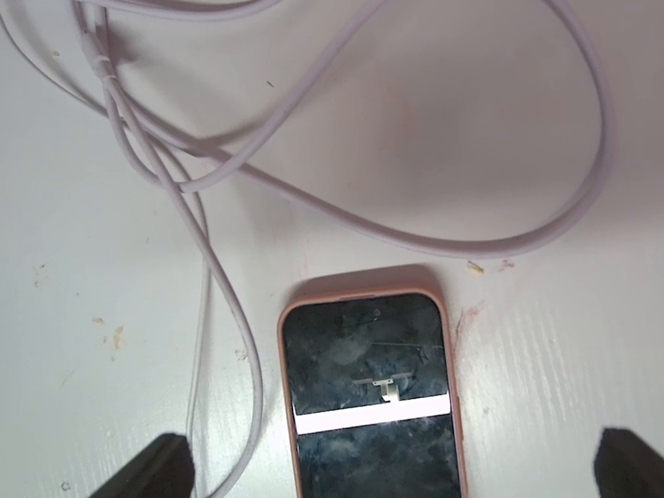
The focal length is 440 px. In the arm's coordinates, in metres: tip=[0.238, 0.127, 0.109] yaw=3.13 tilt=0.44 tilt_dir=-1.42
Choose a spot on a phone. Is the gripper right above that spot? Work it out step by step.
Phone: pixel (363, 345)
Going straight down, the gripper lands at: (407, 332)
Offset right in the picture ≈ -0.020 m
Offset up in the picture ≈ -0.006 m
Picture right, in the arm's axes = (cos(yaw), sin(yaw)) = (cos(3.13), sin(3.13)) = (-1.000, 0.012)
Picture up, in the arm's axes = (-sin(yaw), cos(yaw)) = (-0.012, -1.000)
Move = offset right · picture right + offset up · picture up = -0.020 · (-1.000, 0.012) + (-0.006) · (-0.012, -1.000) = (0.020, 0.006) m
Goal = tip + move = (0.238, 0.127) + (0.020, 0.006) = (0.258, 0.133) m
Distance to move = √(0.020² + 0.006²) = 0.021 m
Lined up (within 0.02 m)? 0.021 ≥ 0.02, so no
